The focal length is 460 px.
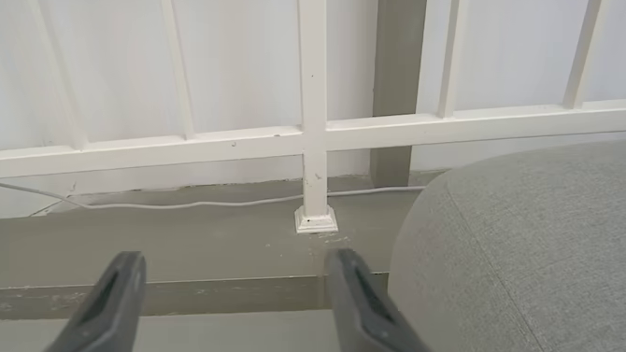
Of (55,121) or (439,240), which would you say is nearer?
(439,240)

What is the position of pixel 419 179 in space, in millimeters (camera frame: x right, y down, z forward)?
(210, 12, 993)

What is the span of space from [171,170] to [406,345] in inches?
38.33

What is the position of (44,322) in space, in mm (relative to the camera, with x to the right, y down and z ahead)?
(-465, 255, 709)

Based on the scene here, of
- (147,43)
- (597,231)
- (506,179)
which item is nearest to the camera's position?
(597,231)

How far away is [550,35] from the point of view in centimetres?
80.7

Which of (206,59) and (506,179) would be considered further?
(206,59)

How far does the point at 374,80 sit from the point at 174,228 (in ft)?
1.561

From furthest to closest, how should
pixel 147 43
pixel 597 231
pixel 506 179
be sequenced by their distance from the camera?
pixel 147 43, pixel 506 179, pixel 597 231

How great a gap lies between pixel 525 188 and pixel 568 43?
500mm

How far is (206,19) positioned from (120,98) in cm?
23.9

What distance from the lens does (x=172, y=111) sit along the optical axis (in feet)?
3.013

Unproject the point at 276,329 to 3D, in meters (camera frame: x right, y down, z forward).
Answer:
(-0.056, 0.241, 0.705)

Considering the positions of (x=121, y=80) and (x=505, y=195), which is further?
(x=121, y=80)

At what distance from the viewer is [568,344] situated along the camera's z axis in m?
0.282

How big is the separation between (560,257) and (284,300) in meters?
0.465

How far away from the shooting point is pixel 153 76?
0.900 m

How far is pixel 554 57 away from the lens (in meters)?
0.820

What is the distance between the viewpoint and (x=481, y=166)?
0.475 m

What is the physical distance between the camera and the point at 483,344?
0.323 m

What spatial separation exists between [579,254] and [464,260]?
75 millimetres

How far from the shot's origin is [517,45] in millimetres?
813

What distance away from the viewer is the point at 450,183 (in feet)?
1.532
